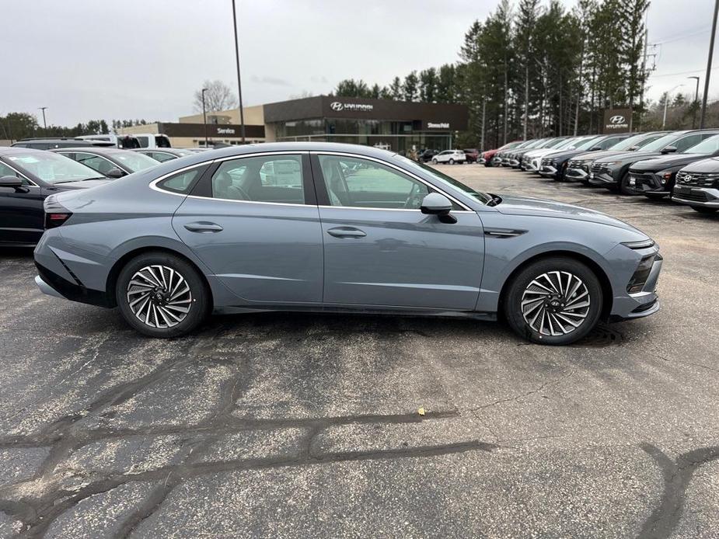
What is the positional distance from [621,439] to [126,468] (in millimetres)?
2590

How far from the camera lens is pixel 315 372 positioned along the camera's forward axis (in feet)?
11.6

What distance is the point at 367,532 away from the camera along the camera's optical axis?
208 centimetres

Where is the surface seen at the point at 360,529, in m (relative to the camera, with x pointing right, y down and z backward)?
(0.00, 1.09, -2.10)

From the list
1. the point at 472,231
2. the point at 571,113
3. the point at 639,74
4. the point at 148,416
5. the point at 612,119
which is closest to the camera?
the point at 148,416

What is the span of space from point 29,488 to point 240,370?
4.77 ft

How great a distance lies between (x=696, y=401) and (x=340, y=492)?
230cm

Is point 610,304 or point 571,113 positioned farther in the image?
point 571,113

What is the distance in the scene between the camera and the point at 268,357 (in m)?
3.80

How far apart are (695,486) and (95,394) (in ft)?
11.2

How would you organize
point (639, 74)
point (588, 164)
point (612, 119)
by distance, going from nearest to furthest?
point (588, 164), point (612, 119), point (639, 74)

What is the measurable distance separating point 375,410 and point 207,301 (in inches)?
70.9

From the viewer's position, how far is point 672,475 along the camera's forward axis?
2410 mm

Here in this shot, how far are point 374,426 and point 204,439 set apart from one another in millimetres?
943

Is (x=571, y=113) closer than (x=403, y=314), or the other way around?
(x=403, y=314)

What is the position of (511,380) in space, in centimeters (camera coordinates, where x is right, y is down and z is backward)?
(102, 75, -338)

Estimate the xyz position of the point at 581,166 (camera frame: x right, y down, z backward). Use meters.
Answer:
(7.18, -3.33, -16.19)

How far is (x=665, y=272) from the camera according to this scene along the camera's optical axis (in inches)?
242

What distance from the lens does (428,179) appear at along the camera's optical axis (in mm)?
3938

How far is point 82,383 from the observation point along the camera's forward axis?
3.42m

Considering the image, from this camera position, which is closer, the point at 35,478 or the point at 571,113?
the point at 35,478

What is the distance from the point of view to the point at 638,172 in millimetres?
11883

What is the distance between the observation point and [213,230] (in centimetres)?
390
